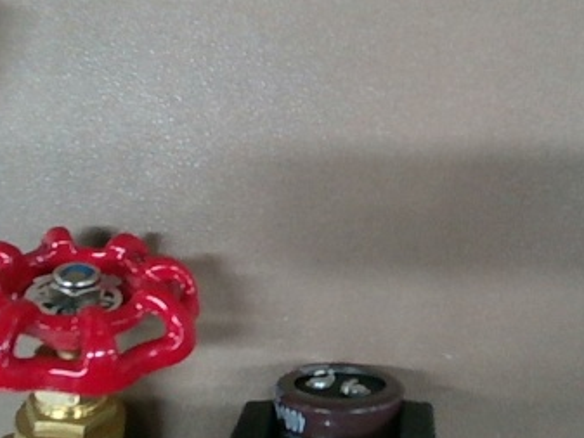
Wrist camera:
- Would you say pixel (87,132) sits under 10 cm away from the camera?
- no
- Tell me the distance from the viewpoint to pixel (451,68).
- 15.9 cm
- From where this photo was taken, how far away is pixel (186,141)?
- 16.9 cm
- What's the distance from my viewpoint to pixel (302,348)?
- 17.0 cm
- Estimate depth: pixel (347,127).
- 16.3 cm
- Work out how far pixel (149,149) is from the camera's viewpoint.
- 17.0 cm
- From where this photo was taken, how far away is pixel (269,177)?
- 16.7 cm
